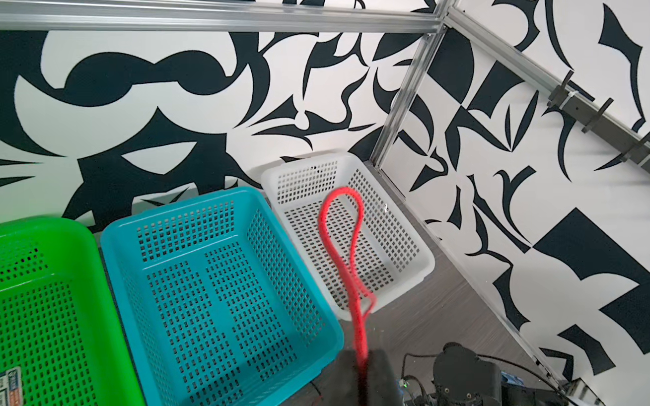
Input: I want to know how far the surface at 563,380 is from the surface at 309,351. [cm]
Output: Close to 63.2 centimeters.
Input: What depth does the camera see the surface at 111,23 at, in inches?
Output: Maybe 16.3 inches.
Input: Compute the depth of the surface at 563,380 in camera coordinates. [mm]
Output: Its depth is about 761 millimeters.
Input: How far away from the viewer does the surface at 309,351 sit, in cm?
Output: 59.6 centimeters or so.
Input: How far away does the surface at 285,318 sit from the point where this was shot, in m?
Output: I'd estimate 0.639 meters.
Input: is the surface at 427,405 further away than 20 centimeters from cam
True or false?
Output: True
